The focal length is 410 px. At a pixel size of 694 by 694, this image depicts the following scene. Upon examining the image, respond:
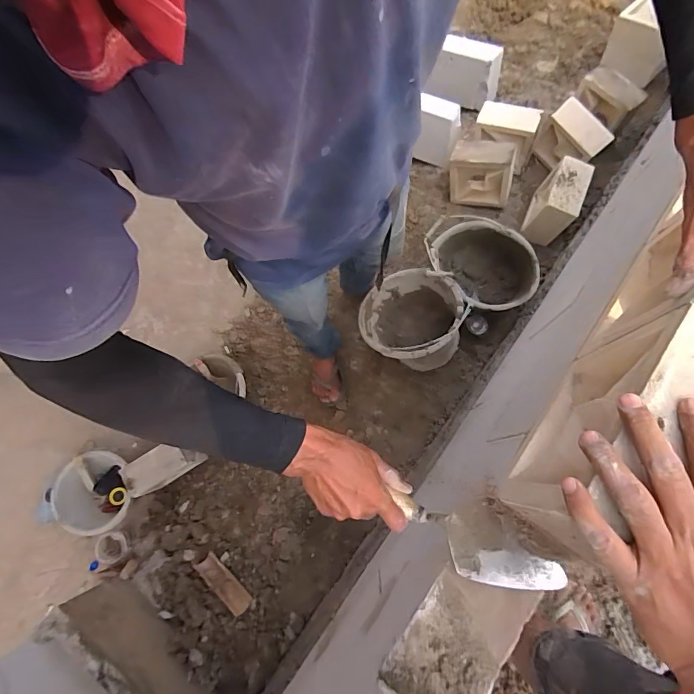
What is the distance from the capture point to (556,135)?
1302 millimetres

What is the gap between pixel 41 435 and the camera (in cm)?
142.6

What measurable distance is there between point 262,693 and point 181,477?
2.276ft

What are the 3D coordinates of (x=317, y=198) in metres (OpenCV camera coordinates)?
(-0.030, -0.152, 0.416)

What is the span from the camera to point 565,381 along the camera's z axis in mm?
494

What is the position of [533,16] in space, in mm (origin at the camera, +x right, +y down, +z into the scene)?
(756, -1341, 1643)

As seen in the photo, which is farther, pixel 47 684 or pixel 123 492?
pixel 123 492

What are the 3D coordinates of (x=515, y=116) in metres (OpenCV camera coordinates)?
(0.538, -0.735, 1.293)

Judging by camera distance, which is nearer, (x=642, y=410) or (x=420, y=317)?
(x=642, y=410)

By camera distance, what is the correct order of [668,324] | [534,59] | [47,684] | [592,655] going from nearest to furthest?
[668,324], [592,655], [47,684], [534,59]

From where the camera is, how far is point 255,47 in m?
0.208

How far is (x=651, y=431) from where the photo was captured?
280mm

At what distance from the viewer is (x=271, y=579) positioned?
3.589 ft

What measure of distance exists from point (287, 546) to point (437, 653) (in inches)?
32.62

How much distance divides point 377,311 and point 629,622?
1015 mm

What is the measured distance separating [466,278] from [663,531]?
106.8cm

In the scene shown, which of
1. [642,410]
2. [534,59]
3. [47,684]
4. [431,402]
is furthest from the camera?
[534,59]

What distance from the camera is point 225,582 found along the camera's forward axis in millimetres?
1143

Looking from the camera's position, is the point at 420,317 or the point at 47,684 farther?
the point at 420,317

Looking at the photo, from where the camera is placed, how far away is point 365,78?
0.272m

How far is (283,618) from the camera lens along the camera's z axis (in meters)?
1.058

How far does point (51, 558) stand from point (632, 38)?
8.210ft

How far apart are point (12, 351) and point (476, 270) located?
1203 mm
